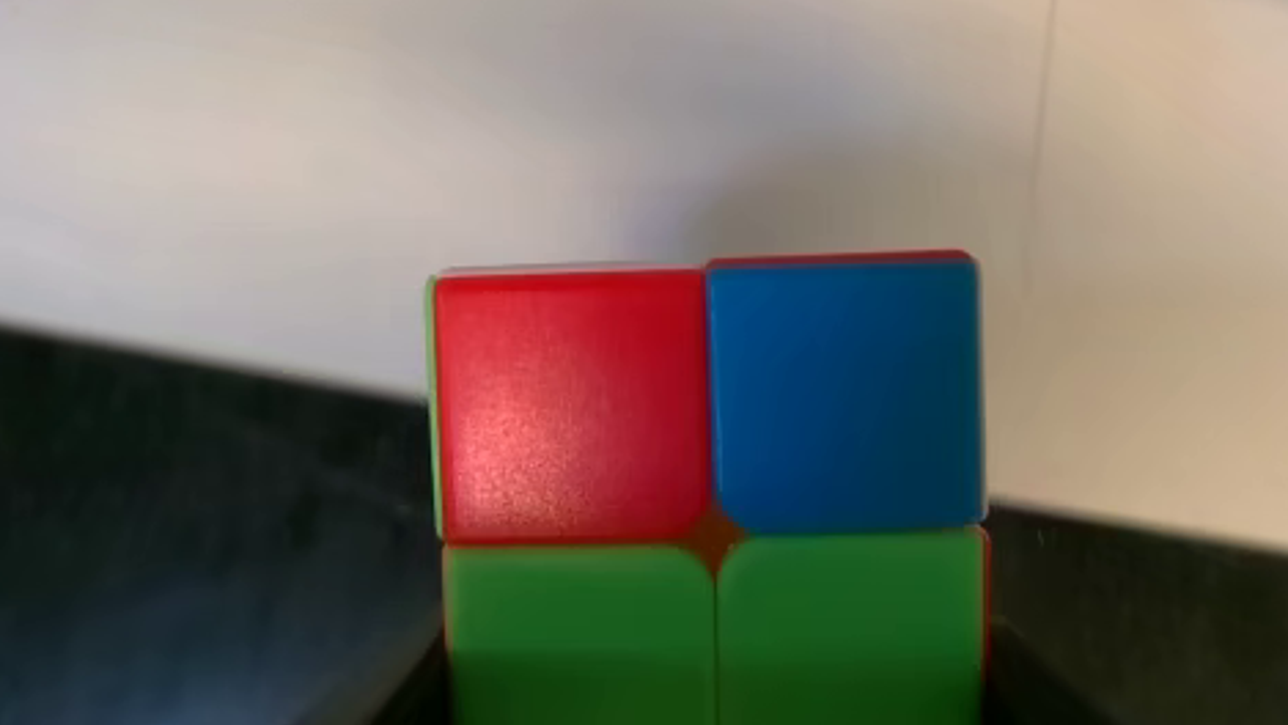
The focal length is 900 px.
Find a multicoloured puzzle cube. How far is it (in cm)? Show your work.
Pixel: (707, 424)
Edges: (445, 539), (977, 521)
Size in the image = sqrt((977 - 445)^2 + (539 - 521)^2) = 532 px
True size ≈ 4.8 cm
Depth = focal length * true size / size in the image = 900 * 4.8 / 532 = 8.1 cm
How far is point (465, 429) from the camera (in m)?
0.08
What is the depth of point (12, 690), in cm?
23.5
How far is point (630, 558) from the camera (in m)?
0.08
